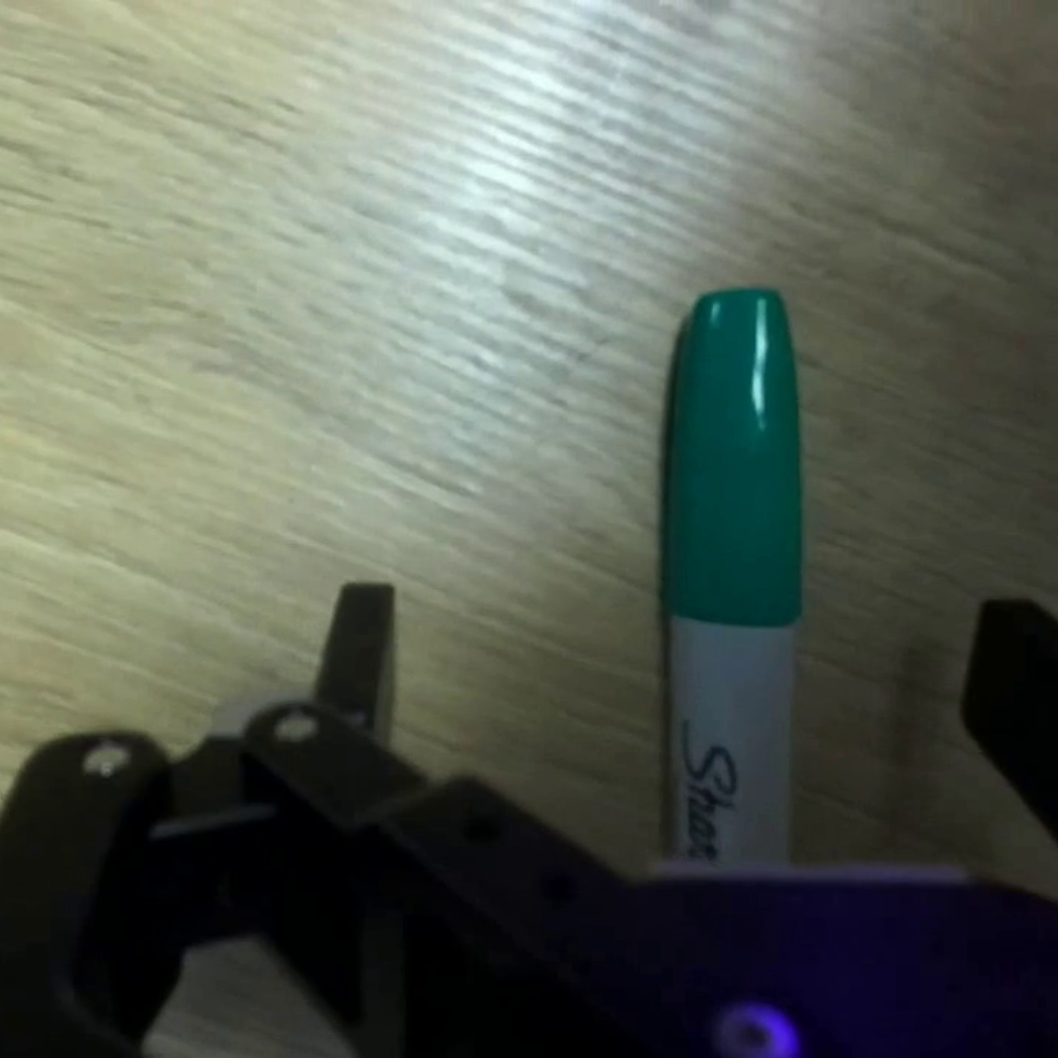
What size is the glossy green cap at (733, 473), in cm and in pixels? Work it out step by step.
True span ≈ 5.0 cm
Edge pixels: (733, 291), (733, 623)
Span in pixels = 623 - 291 = 332 px
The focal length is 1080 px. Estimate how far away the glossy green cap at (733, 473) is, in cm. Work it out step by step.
Depth = focal length * true span / span in pixels = 1080 * 5.0 / 332 = 16.3 cm
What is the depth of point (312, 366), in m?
0.176
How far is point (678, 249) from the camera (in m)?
0.175
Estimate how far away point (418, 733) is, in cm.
17.9
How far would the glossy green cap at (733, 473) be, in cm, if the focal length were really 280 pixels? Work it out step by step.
Depth = focal length * true span / span in pixels = 280 * 5.0 / 332 = 4.2 cm
